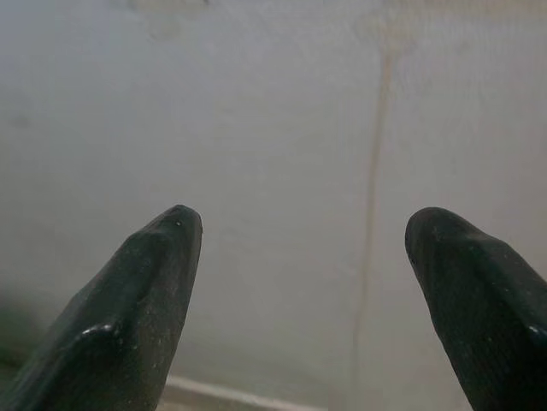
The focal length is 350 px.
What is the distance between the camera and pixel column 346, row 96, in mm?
356mm
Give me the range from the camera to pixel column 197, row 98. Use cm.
39.9cm
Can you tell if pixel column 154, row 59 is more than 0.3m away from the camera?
yes
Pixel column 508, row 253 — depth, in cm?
7.1cm
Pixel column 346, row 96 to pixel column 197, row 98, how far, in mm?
169mm
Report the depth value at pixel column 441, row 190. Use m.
0.388m
